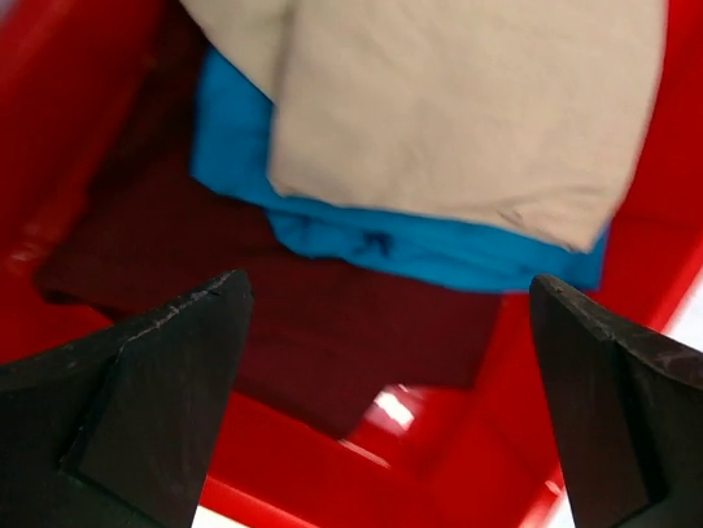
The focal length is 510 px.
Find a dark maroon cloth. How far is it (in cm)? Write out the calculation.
Pixel: (341, 332)
Endpoints: (111, 155), (484, 352)
Span in pixels = sqrt((484 - 111)**2 + (352 - 155)**2) = 422 px
Physical span ~ 21.2 cm
Distance from the camera = focal length * physical span / span in pixels = 510 * 21.2 / 422 = 25.6 cm
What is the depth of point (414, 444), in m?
0.296
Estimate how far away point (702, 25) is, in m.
0.312
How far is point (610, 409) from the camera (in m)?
0.091
